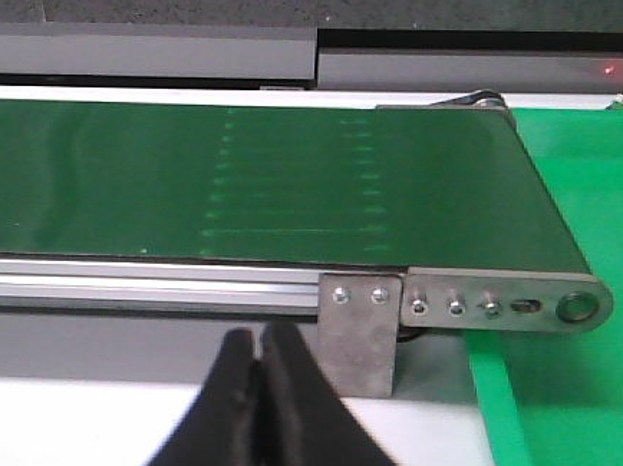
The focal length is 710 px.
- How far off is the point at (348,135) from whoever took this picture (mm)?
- ~386 mm
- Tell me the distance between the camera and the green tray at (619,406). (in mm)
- ~328 mm
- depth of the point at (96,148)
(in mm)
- ~364 mm
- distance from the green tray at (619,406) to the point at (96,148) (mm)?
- ~276 mm
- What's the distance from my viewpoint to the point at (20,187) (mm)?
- ~330 mm
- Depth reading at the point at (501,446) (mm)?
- ~273 mm
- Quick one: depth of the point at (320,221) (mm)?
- ~317 mm
